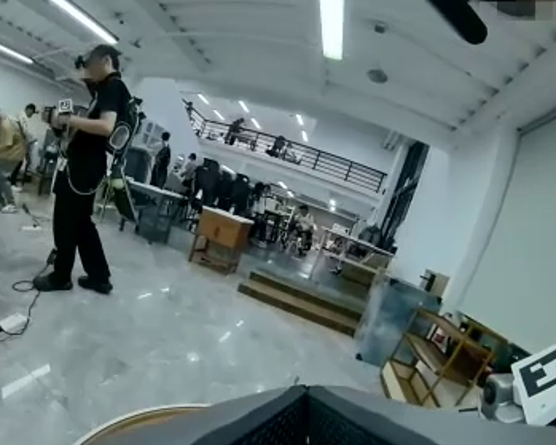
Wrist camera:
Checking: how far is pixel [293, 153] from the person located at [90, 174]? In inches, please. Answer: 153.2in
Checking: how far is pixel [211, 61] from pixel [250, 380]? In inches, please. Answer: 162.4in
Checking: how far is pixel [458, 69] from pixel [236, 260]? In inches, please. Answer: 129.4in
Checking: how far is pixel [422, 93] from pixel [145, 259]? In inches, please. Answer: 142.9in
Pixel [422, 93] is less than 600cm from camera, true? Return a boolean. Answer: True
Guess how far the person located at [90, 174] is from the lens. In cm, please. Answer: 127.4cm
